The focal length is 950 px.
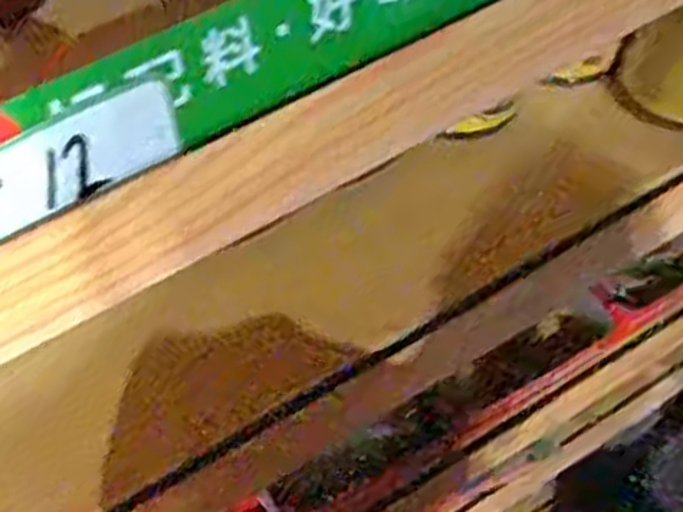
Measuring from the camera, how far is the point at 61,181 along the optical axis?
240mm

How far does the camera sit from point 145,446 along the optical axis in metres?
0.454

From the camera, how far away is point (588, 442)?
969mm

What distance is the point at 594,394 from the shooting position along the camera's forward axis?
3.054 ft

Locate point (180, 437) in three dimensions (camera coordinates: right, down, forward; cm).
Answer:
(-8.0, 9.1, 46.0)

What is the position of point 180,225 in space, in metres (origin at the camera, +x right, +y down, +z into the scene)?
(-0.045, -0.009, 0.261)

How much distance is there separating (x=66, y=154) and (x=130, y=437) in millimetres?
244

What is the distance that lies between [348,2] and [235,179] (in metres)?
0.057

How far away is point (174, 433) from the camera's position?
1.507 ft

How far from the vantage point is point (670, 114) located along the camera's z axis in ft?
1.891

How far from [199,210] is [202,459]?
23.6cm

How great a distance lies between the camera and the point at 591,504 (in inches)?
39.39

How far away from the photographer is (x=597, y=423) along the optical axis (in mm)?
963

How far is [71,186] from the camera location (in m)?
0.243

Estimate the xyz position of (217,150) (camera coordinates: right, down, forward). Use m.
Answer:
(-0.035, -0.029, 0.265)

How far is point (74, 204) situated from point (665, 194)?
17.75 inches

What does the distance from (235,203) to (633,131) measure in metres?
0.381
